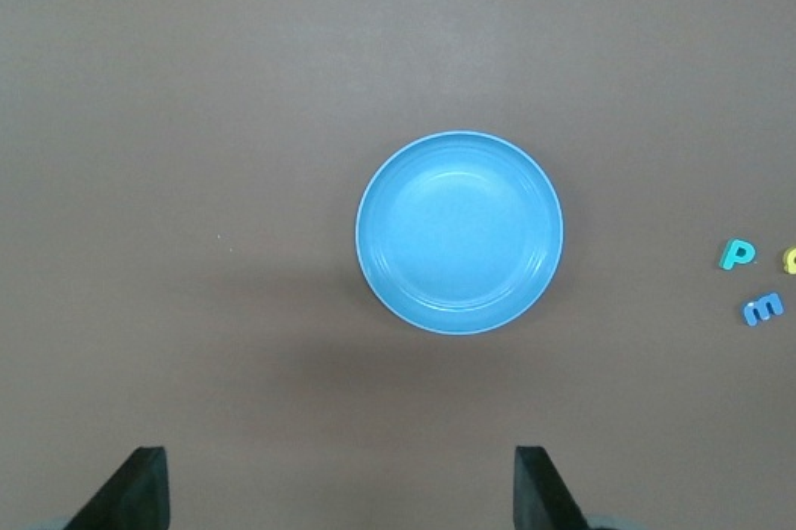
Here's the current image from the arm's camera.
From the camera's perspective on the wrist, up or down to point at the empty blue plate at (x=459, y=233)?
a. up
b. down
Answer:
a
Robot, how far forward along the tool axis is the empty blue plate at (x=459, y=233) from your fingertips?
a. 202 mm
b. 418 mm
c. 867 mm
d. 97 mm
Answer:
b
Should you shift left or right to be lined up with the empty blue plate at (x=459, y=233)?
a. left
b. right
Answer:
b
